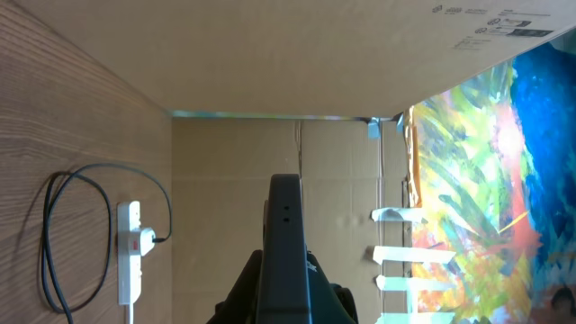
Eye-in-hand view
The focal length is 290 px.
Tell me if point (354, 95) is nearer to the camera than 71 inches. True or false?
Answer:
True.
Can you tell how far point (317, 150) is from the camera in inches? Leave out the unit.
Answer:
41.2
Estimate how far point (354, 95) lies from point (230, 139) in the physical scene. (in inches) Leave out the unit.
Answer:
17.8
